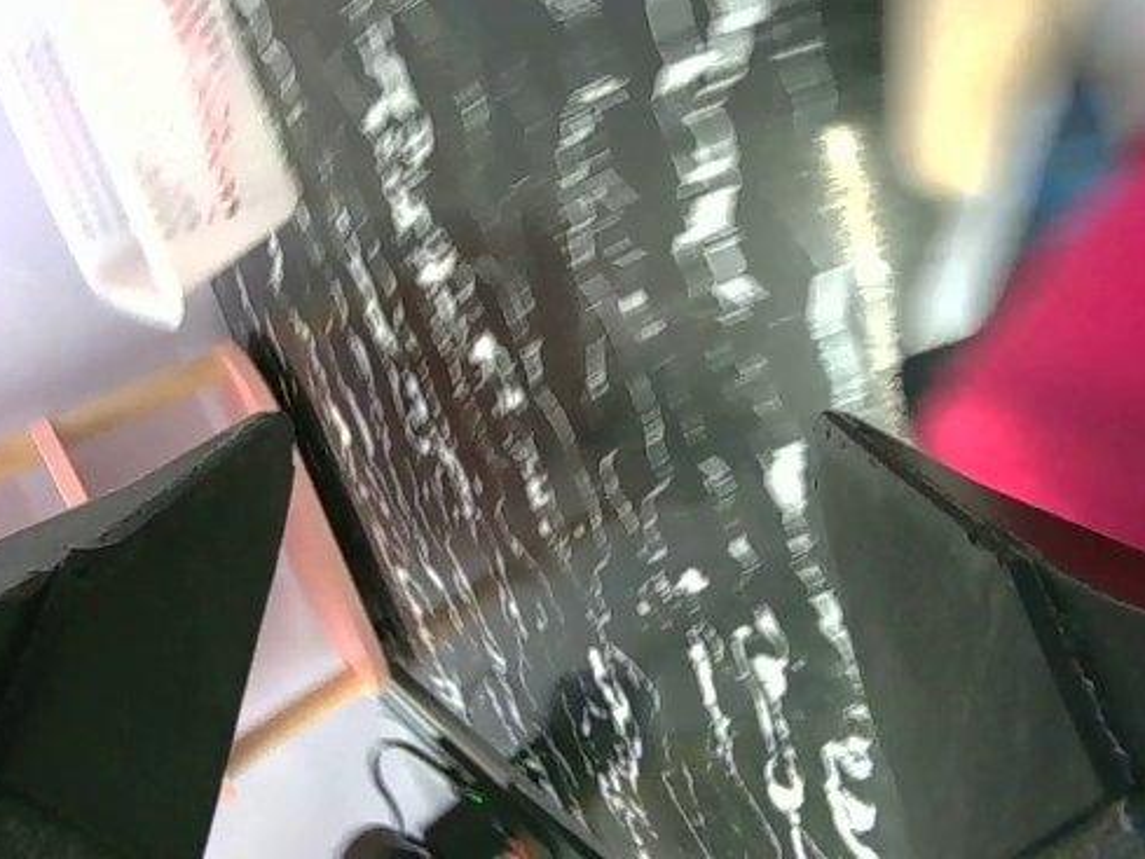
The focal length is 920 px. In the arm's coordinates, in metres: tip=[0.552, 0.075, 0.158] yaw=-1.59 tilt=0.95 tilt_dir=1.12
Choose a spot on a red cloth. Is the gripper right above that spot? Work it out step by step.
Red cloth: pixel (1122, 401)
Spot straight below the gripper: (980, 213)
Offset right in the image ~ 0.063 m
Offset up in the image ~ 0.015 m (measured in the arm's xy plane; from this camera angle, the point appears below the landing spot)
Image right, in the arm's axes = (cos(yaw), sin(yaw)) = (cos(-1.59), sin(-1.59)) = (-0.019, -1.000)
Image up, in the arm's axes = (-sin(yaw), cos(yaw)) = (1.000, -0.019)
Move = offset right * image right + offset up * image up = 0.063 * (-0.019, -1.000) + 0.015 * (1.000, -0.019) = (0.014, -0.063) m
Goal = tip + move = (0.552, 0.075) + (0.014, -0.063) = (0.566, 0.012) m
Length of the move = sqrt(0.014**2 + (-0.063)**2) = 0.065 m
Lined up (within 0.02 m)? 0.065 >= 0.02, so no
